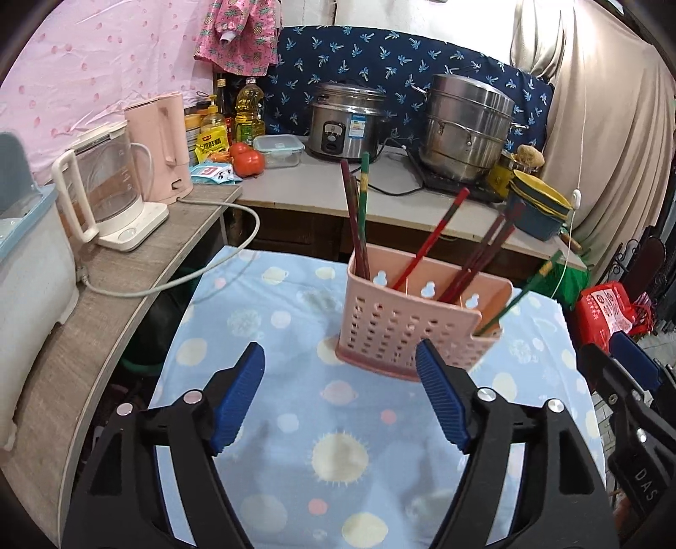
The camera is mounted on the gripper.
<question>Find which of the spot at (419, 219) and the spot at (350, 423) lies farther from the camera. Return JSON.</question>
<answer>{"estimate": "spot at (419, 219)"}</answer>
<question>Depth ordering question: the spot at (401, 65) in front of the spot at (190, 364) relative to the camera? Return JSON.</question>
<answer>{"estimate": false}</answer>
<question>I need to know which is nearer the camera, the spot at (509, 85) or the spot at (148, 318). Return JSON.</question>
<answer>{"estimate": "spot at (148, 318)"}</answer>
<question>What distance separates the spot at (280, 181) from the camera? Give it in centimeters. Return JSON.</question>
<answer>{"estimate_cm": 65.4}</answer>
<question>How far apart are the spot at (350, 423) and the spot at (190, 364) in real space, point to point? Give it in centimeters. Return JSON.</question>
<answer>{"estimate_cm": 22.3}</answer>
